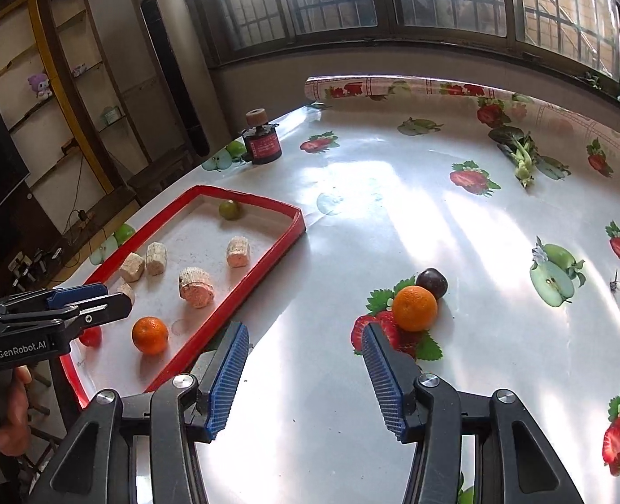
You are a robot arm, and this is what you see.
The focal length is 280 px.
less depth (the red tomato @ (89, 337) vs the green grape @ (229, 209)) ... The red tomato
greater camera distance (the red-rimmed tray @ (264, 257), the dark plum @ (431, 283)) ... The red-rimmed tray
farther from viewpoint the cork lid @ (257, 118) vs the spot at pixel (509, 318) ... The cork lid @ (257, 118)
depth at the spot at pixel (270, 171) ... 43.2 cm
